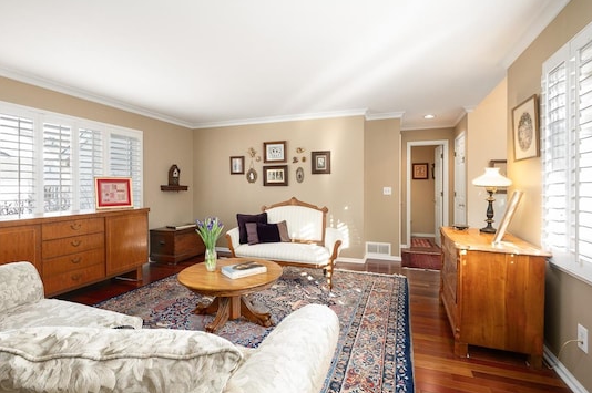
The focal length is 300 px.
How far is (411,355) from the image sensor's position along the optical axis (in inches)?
89.2

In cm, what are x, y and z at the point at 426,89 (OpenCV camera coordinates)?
(165, -138, 381)

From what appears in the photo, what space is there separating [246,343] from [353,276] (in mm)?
2144

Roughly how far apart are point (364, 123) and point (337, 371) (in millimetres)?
3790

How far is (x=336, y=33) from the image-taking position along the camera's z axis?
2.39 m

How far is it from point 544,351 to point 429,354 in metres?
0.83

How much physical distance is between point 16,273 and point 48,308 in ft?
1.15

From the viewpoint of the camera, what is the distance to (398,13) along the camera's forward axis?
83.3 inches

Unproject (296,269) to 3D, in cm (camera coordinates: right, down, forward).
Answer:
(0, 109, 445)

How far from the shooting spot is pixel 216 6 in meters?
1.99

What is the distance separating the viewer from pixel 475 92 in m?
4.02

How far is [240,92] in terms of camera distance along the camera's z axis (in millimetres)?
3845

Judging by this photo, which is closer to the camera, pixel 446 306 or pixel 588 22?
pixel 588 22

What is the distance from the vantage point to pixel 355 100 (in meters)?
4.22

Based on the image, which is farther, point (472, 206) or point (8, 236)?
point (472, 206)

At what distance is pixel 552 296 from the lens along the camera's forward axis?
2197 millimetres

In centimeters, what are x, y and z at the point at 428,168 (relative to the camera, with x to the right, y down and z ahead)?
(337, -72, 773)

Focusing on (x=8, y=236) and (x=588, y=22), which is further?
(x=8, y=236)

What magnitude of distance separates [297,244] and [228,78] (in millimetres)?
2232

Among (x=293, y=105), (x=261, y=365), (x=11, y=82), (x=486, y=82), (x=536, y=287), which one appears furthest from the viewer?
(x=293, y=105)

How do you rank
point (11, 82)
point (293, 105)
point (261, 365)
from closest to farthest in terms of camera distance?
point (261, 365)
point (11, 82)
point (293, 105)

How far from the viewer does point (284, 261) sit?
3.68 m

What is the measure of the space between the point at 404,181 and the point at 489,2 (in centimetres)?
464
